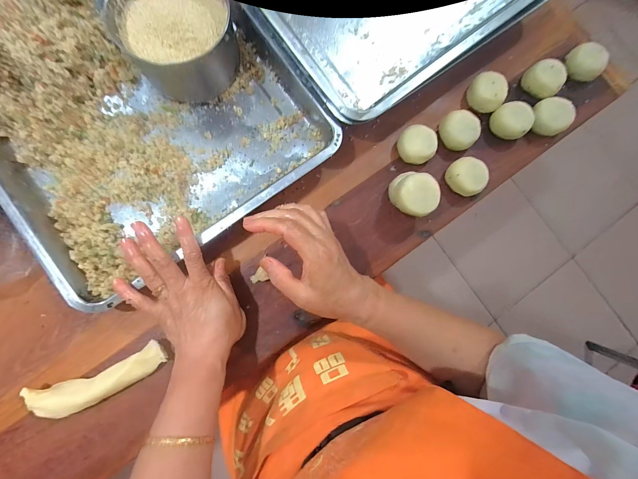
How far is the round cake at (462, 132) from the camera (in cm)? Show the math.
Opposite edges: (437, 130), (481, 130)
True size ≈ 6.3 cm
Apparent size = 481 - 437 = 44 px
Focal length ≈ 280 px
Depth = focal length · true size / apparent size = 280 · 6.3 / 44 = 40.1 cm
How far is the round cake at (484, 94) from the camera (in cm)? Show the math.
Opposite edges: (465, 93), (508, 92)
True size ≈ 6.2 cm
Apparent size = √((508 - 465)² + (93 - 92)²) = 43 px
Depth = focal length · true size / apparent size = 280 · 6.2 / 43 = 40.4 cm
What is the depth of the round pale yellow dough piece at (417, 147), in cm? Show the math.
Opposite edges: (396, 144), (438, 144)
True size ≈ 5.9 cm
Apparent size = 438 - 396 = 42 px
Depth = focal length · true size / apparent size = 280 · 5.9 / 42 = 39.3 cm
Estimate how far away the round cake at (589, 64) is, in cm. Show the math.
Opposite edges: (564, 60), (609, 60)
True size ≈ 6.8 cm
Apparent size = 609 - 564 = 45 px
Depth = focal length · true size / apparent size = 280 · 6.8 / 45 = 42.3 cm
